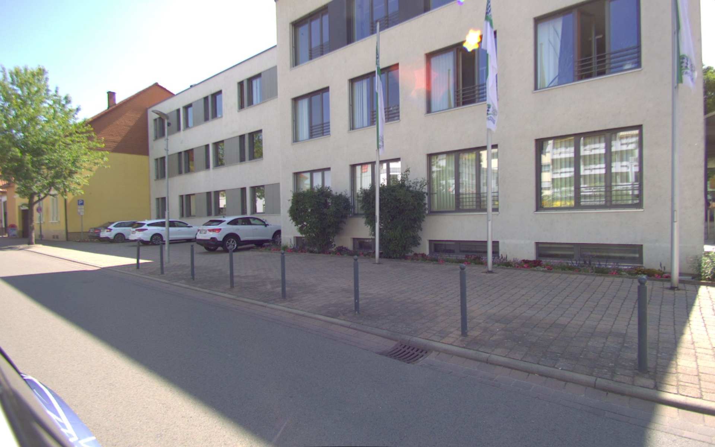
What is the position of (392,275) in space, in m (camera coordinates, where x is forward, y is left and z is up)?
(9.22, -1.01, -1.28)

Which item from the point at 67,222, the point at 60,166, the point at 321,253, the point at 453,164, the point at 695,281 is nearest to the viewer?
the point at 695,281

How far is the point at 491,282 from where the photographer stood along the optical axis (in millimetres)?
8131

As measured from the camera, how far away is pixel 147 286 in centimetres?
905

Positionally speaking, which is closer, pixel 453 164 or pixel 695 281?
pixel 695 281

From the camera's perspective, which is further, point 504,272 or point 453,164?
point 453,164

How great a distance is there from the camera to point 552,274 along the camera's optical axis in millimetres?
8322

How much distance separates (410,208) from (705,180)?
6.63 metres

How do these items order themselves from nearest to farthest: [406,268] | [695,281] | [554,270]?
[695,281] < [554,270] < [406,268]

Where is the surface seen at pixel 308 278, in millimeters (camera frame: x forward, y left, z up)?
(9152, 1082, -1354)

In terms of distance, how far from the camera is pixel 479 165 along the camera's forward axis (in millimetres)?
11417

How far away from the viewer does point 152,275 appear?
33.8 feet

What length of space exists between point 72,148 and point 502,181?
2581cm

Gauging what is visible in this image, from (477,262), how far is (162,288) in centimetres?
803

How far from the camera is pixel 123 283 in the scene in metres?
9.44

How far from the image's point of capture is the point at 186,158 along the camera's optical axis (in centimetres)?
2856

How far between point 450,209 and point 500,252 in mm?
2342

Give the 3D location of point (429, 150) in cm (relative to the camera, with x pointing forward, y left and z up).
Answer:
(1224, -255, 229)

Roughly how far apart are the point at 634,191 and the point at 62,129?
93.6ft

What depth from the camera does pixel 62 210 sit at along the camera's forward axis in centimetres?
2887

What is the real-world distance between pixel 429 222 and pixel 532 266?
12.2 ft

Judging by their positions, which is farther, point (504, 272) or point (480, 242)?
point (480, 242)

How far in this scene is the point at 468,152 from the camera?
11.9 meters
